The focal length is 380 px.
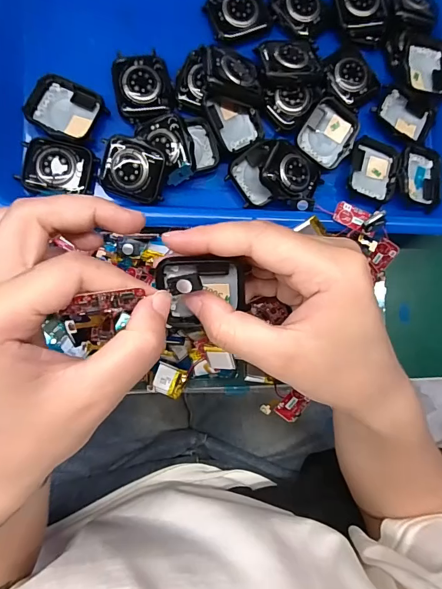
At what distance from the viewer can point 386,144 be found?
27.9 centimetres

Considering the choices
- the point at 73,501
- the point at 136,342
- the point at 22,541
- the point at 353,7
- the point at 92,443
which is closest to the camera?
the point at 136,342

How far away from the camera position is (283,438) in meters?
0.407

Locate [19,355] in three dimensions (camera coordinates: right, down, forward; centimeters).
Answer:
(-7.2, 2.2, 14.0)

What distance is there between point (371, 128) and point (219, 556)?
0.313 meters

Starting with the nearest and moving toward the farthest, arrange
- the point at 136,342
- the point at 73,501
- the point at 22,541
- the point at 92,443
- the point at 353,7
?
the point at 136,342, the point at 22,541, the point at 353,7, the point at 73,501, the point at 92,443

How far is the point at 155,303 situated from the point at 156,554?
177mm

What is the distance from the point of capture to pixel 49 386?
146 millimetres

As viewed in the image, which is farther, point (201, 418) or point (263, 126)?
point (201, 418)

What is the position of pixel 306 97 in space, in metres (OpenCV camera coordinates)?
(0.060, -0.136, 0.267)

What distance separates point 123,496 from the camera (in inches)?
14.05

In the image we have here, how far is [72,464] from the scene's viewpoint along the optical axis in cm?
37.7

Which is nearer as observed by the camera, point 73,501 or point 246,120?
point 246,120

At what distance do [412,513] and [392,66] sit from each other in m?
0.334

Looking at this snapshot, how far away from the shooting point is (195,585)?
0.218 meters

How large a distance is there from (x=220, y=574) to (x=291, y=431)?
0.198 metres

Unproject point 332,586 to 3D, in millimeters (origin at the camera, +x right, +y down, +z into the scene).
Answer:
(66, 175, 223)

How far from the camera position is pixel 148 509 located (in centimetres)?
31.1

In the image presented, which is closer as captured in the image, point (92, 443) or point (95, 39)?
point (95, 39)

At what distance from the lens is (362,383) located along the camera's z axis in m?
0.173

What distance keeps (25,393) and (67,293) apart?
40 mm

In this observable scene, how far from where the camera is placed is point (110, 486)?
0.361 metres

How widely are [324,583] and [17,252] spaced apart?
24.7 cm
